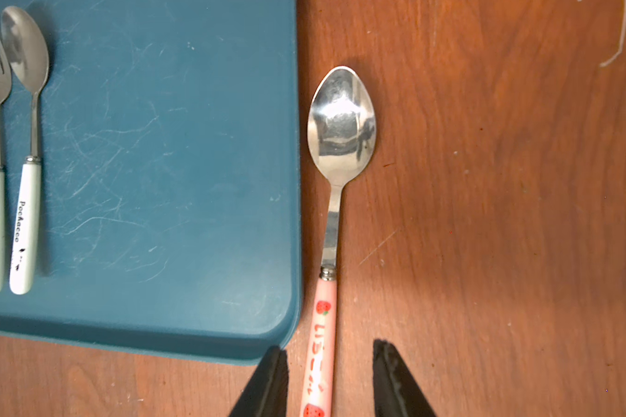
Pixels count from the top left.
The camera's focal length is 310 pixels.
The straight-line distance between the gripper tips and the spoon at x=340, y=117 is 95 millimeters.
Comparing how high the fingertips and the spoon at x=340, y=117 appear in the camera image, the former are lower.
